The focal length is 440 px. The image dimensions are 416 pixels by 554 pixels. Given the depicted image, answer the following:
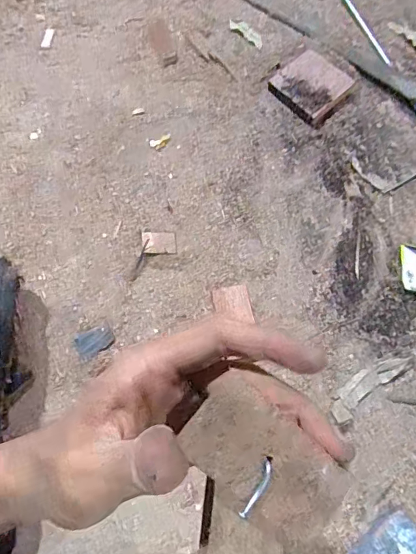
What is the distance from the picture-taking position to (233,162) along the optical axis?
53.4 cm

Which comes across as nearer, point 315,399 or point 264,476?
point 264,476

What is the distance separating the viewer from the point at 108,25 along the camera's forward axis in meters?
0.638

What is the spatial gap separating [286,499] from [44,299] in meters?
0.357

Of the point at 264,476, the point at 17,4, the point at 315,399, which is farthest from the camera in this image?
the point at 17,4

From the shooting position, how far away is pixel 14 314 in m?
0.388

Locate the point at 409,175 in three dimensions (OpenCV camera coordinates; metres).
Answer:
(0.241, -0.121, 0.530)

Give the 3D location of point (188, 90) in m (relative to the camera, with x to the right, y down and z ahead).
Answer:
(-0.025, -0.242, 0.575)

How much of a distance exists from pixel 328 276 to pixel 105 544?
1.092 feet

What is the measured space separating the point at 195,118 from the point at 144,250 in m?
0.198

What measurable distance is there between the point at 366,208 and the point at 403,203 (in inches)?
1.81

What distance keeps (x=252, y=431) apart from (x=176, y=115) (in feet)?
1.566

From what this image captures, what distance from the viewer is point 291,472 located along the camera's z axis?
0.566 feet

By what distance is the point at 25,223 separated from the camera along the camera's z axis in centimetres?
49.6

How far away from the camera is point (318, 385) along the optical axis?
43.4 centimetres

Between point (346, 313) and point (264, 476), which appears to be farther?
point (346, 313)

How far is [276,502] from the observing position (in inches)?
6.76

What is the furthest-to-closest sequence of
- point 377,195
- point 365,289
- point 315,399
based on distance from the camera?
point 377,195
point 365,289
point 315,399

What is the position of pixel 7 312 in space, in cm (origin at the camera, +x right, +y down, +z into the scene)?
(-17.5, 3.1, 38.8)

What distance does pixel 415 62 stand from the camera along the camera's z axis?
0.596 meters

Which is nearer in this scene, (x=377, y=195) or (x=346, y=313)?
(x=346, y=313)

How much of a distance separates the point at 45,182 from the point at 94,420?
392 millimetres

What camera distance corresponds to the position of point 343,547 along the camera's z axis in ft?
1.272
